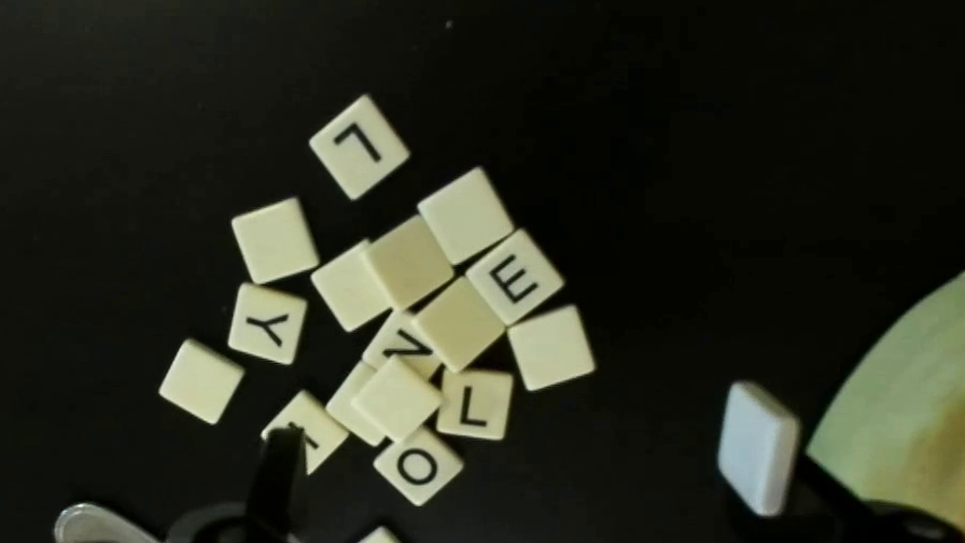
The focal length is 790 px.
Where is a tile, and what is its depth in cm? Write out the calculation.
Position in the image: (357, 145)
Opposite edges: (336, 118), (383, 178)
Apparent span = sqrt((383 - 336)^2 + (178 - 118)^2) = 76 px
True span ≈ 1.9 cm
Depth = focal length * true span / apparent span = 790 * 1.9 / 76 = 19.8 cm
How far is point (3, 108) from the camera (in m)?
0.21
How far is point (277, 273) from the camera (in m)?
0.21
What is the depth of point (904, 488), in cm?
16.7
